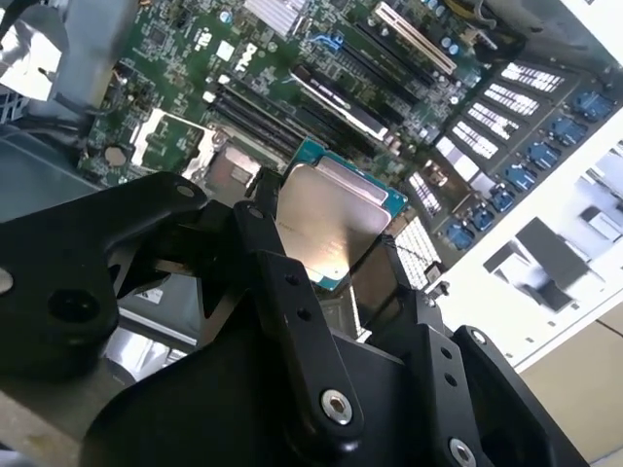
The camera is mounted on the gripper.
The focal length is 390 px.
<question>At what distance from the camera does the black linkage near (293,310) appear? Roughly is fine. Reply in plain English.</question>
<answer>About 8 cm.</answer>
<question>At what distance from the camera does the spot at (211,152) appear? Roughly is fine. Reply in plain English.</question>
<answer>About 38 cm.</answer>
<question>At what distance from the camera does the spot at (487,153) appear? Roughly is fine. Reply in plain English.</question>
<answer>About 30 cm.</answer>
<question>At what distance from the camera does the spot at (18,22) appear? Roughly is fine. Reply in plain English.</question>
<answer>About 25 cm.</answer>
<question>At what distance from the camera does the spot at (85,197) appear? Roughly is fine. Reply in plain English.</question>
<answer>About 9 cm.</answer>
